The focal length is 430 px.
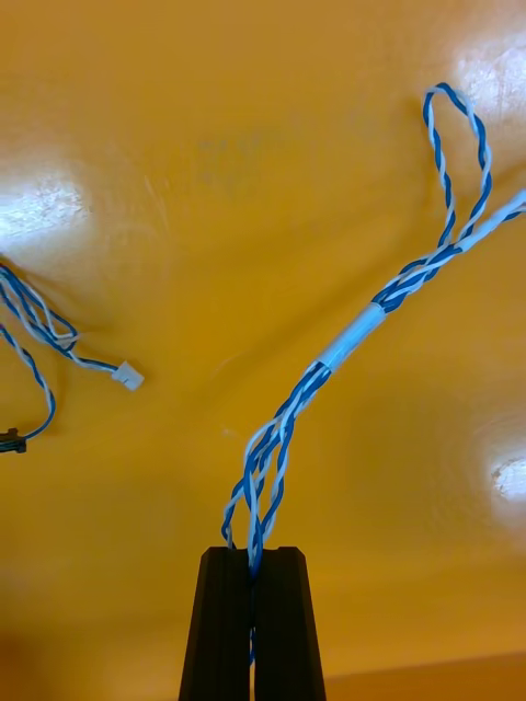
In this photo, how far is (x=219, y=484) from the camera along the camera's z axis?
149 mm

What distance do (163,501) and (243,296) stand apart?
7.9 cm

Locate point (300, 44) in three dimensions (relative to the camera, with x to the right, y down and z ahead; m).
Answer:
(0.012, -0.076, 0.106)

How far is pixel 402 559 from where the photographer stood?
0.156 m

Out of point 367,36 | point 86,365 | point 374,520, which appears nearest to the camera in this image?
point 367,36

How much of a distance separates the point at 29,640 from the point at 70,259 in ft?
0.537

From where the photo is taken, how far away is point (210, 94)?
11.0 centimetres

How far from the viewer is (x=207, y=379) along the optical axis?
0.136 m

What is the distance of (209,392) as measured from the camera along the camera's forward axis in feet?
0.450

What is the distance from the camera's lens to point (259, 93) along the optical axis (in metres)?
0.110

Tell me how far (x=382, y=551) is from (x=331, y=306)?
0.307 ft

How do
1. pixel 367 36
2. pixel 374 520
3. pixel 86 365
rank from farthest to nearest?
pixel 374 520 > pixel 86 365 > pixel 367 36

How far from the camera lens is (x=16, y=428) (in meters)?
0.144

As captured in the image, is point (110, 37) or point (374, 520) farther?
point (374, 520)

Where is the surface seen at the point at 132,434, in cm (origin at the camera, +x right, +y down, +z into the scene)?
(-4.0, 2.8, 14.3)

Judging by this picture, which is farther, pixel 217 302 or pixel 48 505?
pixel 48 505

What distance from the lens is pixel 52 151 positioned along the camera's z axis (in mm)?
116

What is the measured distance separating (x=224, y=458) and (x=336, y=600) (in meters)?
0.075

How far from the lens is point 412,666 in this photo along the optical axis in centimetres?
17.4

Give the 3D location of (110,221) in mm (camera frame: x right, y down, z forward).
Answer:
(-40, -36, 121)

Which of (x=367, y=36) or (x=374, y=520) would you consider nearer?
(x=367, y=36)

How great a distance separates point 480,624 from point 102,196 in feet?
0.667
